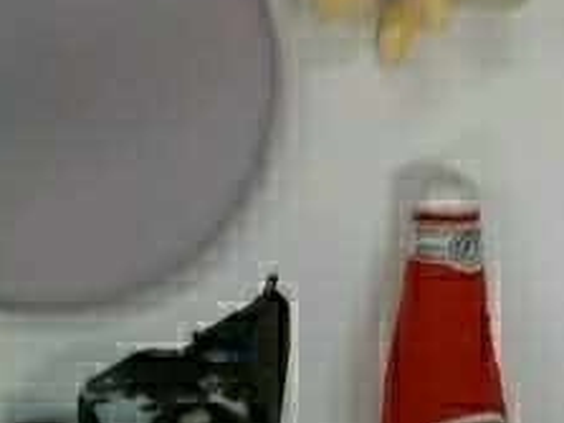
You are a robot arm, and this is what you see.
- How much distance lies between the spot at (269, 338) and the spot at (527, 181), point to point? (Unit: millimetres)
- about 281 mm
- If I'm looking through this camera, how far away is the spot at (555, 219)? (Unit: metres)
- about 0.382 m
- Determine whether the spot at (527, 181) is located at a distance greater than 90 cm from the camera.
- no
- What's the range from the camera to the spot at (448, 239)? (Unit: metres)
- about 0.357 m
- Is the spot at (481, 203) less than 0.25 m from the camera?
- no
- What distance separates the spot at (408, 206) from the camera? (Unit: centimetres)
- about 38.6 cm
